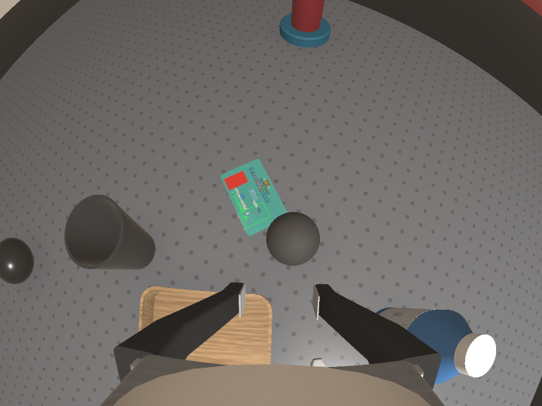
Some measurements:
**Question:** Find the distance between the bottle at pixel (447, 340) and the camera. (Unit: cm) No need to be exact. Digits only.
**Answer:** 16

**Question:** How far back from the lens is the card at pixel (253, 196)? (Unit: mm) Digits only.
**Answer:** 338

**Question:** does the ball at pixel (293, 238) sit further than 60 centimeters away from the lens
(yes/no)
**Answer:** no

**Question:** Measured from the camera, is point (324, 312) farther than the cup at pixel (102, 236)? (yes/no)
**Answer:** no

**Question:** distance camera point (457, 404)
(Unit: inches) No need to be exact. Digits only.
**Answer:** 10

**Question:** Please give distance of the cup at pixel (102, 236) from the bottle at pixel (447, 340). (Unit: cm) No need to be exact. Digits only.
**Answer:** 34

